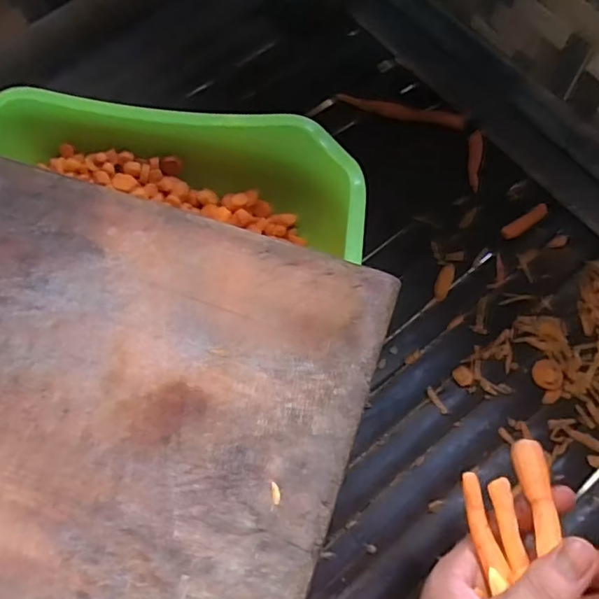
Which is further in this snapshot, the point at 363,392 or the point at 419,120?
the point at 419,120

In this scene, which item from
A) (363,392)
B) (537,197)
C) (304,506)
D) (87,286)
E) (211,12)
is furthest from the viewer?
(211,12)

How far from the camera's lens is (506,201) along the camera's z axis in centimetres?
45.2

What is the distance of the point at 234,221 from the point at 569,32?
26.8 cm

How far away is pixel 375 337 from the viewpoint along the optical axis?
0.279 meters

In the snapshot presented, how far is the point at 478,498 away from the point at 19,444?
23.3 cm

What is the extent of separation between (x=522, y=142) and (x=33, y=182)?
37.0cm

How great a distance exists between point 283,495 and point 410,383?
17.8 centimetres

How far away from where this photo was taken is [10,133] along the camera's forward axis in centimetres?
36.3

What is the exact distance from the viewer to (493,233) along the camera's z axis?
17.35 inches

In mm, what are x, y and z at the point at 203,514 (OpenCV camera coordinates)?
(-43, 97, 245)

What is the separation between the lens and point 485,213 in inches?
17.67

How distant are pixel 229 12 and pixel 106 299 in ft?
1.151

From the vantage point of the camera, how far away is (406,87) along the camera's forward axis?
0.524 metres

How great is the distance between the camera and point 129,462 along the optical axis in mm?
257

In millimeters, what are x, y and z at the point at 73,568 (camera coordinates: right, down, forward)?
(-98, 116, 234)

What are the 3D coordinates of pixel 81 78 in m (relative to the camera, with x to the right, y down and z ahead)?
(-0.197, -0.200, 0.490)

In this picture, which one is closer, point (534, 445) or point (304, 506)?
point (304, 506)

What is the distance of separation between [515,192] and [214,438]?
13.09 inches

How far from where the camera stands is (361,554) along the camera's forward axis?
35.4 centimetres

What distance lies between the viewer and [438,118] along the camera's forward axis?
48.2 cm

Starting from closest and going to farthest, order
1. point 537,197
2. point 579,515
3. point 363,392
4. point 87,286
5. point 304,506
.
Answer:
point 304,506, point 363,392, point 87,286, point 579,515, point 537,197
